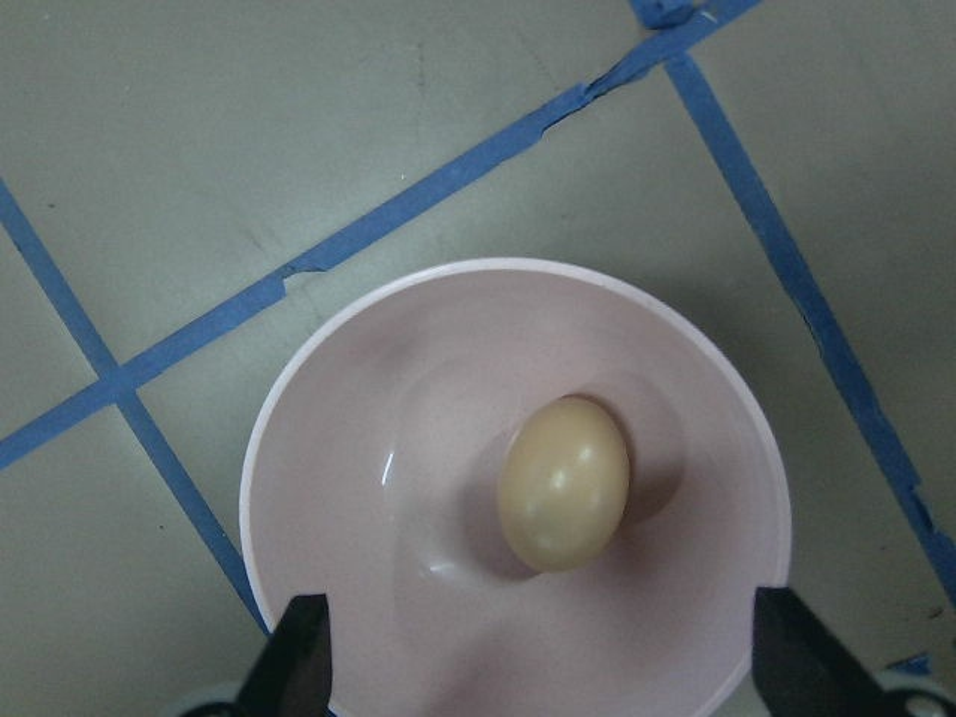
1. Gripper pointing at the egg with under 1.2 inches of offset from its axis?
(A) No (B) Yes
(B)
